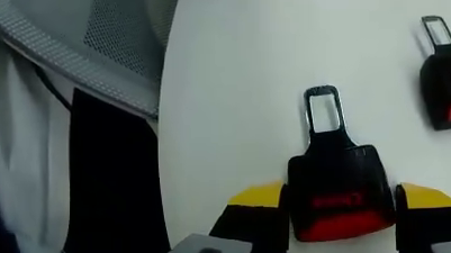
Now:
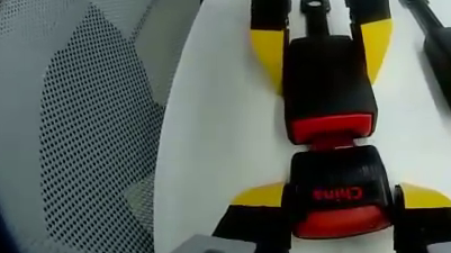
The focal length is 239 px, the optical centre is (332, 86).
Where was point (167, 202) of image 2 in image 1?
[180, 26]
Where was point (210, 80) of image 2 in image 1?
out of view
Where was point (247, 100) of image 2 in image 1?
out of view
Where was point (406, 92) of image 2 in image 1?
out of view
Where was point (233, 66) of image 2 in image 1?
out of view
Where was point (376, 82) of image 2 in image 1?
out of view
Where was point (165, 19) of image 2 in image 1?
out of view
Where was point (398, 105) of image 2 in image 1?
out of view
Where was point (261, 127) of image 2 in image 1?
out of view
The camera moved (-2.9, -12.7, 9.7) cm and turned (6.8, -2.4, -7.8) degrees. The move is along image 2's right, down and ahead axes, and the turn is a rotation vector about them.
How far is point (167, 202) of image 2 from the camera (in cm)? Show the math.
Same point in image 1: (180, 26)
Lens distortion: too large to triangulate
Depth by eye ≈ 11.0 cm
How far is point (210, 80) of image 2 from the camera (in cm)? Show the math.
Same point in image 1: out of view, so can't triangulate
Depth by eye ≈ 16.8 cm
